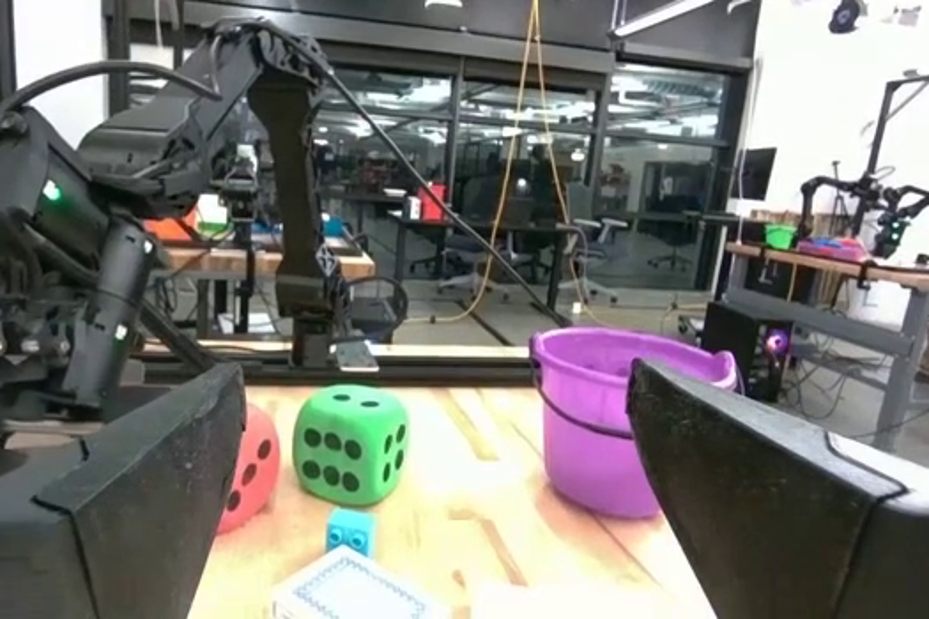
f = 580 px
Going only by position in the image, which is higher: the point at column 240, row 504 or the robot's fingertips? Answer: the robot's fingertips
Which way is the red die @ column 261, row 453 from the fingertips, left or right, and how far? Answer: left 11.3cm
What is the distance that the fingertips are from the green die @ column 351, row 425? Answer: ~36.7cm
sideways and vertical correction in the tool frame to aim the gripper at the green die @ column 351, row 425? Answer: left 4.5cm, then down 20.5cm
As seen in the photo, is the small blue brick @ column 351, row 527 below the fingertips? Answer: yes
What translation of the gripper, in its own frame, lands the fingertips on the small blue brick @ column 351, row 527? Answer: left 4.0cm, then down 23.4cm, then forward 21.9cm
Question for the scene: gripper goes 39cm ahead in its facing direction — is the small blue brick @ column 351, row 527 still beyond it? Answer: no
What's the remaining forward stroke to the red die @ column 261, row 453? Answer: ~27.8cm
